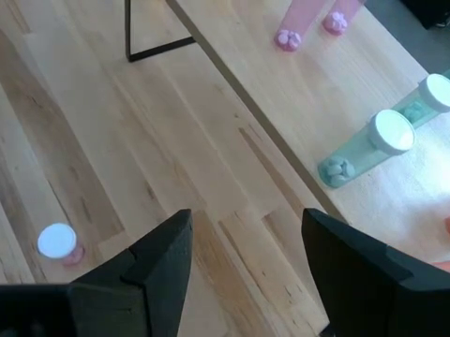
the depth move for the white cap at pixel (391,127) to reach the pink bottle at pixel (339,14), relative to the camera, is farther
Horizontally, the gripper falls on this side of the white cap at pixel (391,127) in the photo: left
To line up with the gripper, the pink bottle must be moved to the left in this image.
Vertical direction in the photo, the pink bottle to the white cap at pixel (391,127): down.
